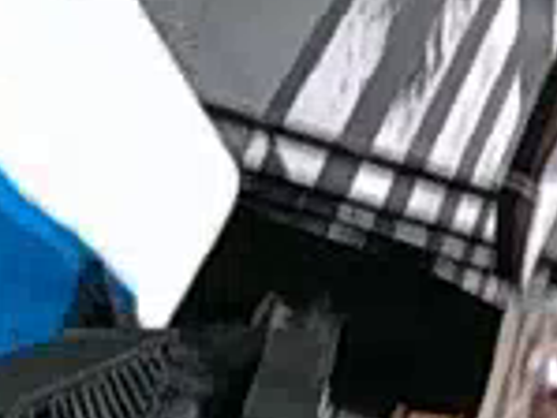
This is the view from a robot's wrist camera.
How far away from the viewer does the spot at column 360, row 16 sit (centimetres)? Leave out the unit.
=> 286.9
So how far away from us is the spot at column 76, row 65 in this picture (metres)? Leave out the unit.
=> 0.609
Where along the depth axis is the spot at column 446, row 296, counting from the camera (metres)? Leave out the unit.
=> 1.739
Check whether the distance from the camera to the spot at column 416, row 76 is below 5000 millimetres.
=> yes
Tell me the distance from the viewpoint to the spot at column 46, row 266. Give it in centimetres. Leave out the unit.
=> 58.1
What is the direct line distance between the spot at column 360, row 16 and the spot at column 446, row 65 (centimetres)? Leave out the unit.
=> 115.6
